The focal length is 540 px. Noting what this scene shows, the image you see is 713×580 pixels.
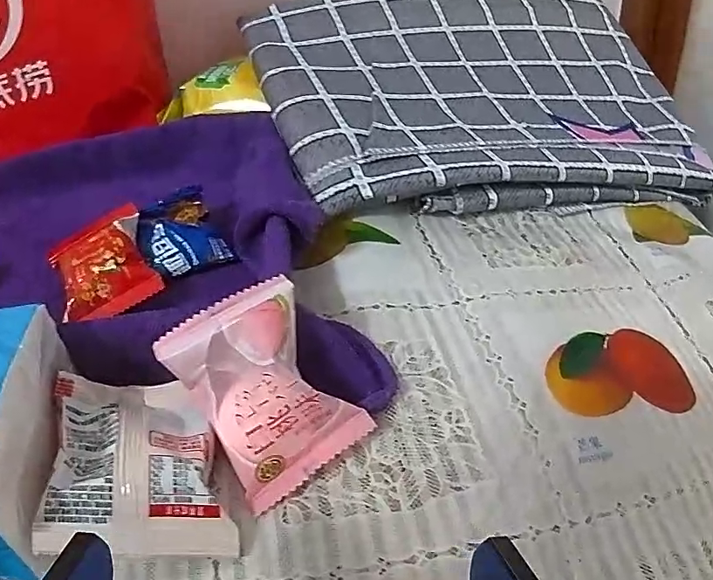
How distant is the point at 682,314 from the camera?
26.1cm

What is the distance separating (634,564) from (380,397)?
117 mm

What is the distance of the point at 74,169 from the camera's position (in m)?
0.34

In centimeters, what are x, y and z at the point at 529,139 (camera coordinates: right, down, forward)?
(11.6, -10.4, 33.9)

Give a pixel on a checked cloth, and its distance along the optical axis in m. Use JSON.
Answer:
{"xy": [465, 85], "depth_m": 0.377}

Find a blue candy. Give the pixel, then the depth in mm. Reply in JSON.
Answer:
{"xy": [186, 242], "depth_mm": 264}

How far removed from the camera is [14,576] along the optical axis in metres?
0.14

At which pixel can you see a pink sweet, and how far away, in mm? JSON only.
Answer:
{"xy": [273, 408], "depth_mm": 175}

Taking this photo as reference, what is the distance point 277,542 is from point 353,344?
8.6cm

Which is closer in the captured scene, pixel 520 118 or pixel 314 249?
pixel 314 249

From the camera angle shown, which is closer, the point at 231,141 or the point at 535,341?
the point at 535,341

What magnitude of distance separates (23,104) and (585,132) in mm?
401

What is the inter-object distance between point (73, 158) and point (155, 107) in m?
0.07

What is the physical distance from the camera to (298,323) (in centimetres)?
20.1

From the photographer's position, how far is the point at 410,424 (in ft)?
0.66

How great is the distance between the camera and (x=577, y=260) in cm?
29.3

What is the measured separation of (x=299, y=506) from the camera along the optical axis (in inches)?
6.91

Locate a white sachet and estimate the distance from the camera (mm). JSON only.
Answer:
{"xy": [133, 469], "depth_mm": 155}

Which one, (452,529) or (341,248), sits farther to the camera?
(341,248)

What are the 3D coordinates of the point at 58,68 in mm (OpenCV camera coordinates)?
(-197, -165, 312)

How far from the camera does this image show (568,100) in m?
0.39
